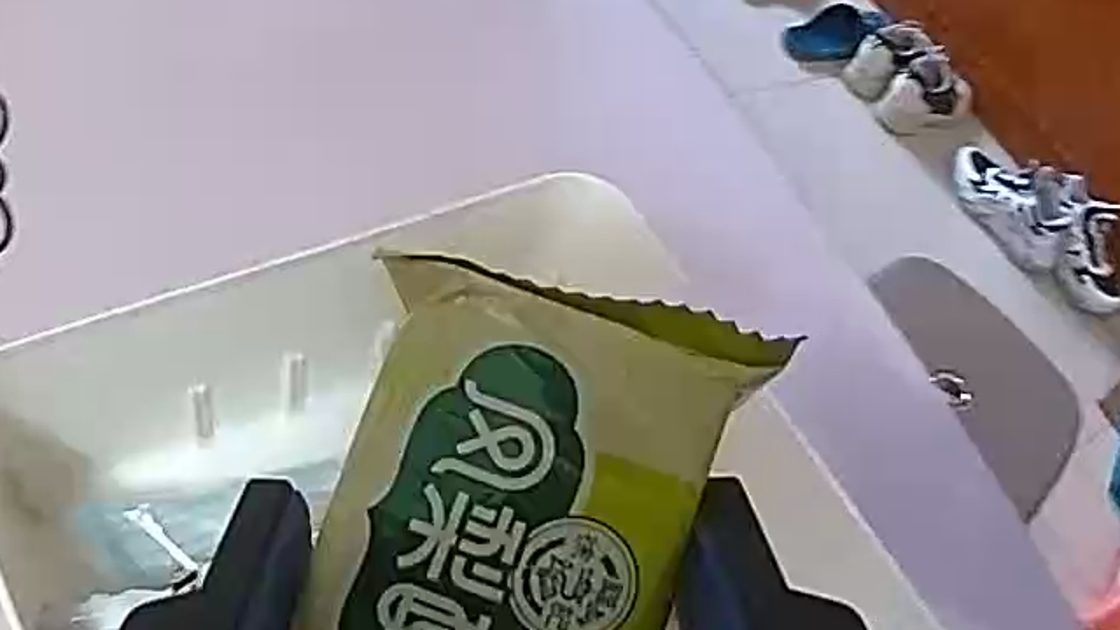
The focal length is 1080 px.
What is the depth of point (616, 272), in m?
0.40
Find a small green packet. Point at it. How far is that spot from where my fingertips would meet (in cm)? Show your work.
Where the fingertips would meet: at (472, 520), depth ≈ 13.1 cm
Small green packet: at (487, 597), depth ≈ 10.6 cm
Ahead = object depth - fingertip depth = 10.6 - 13.1 = -2.5 cm
Right of the fingertips ≈ 0.2 cm
Down from the fingertips ≈ 0.2 cm
Total distance = √(ahead² + right² + down²) = √((-2.5)² + 0.2² + 0.2²) = 2.5 cm
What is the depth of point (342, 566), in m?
0.11
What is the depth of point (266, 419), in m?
0.39
